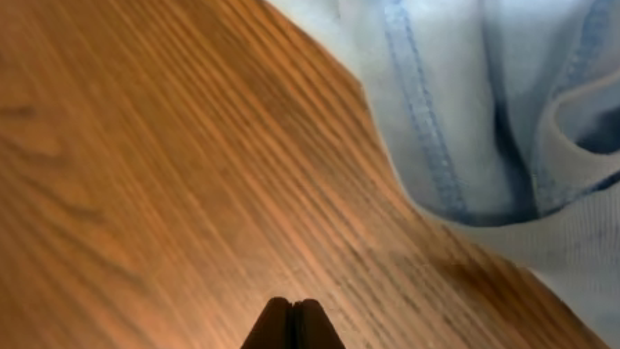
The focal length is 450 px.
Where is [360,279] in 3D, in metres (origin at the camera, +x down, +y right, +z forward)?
(0.030, 0.015, 0.132)

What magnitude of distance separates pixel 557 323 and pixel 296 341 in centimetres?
7.1

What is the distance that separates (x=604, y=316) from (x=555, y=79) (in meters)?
0.055

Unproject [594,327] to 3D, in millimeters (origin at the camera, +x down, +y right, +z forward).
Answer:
(35, 65, 106)

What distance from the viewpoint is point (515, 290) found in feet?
0.379

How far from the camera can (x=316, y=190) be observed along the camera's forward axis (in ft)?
0.450

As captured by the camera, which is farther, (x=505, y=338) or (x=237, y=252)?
(x=237, y=252)

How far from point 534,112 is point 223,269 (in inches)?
4.14

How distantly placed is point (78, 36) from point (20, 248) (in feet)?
0.329

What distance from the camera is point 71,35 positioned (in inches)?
7.09

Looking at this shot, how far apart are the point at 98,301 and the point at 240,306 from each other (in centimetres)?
6.8

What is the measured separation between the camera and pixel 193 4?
15.3 cm

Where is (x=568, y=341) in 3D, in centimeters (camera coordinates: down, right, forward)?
(4.0, 6.2, 11.1)

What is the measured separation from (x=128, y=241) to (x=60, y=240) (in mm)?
41

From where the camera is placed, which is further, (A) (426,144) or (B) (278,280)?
(B) (278,280)

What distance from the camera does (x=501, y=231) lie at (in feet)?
0.354

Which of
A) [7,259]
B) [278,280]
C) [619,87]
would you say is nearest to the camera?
[619,87]

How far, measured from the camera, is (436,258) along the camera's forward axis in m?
0.123

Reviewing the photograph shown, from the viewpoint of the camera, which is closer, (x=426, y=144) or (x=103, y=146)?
(x=426, y=144)

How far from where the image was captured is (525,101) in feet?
0.350

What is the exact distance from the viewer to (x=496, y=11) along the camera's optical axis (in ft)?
0.353

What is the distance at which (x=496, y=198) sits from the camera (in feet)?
0.361

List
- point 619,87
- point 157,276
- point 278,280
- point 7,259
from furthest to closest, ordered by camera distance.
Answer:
point 7,259 > point 157,276 > point 278,280 > point 619,87
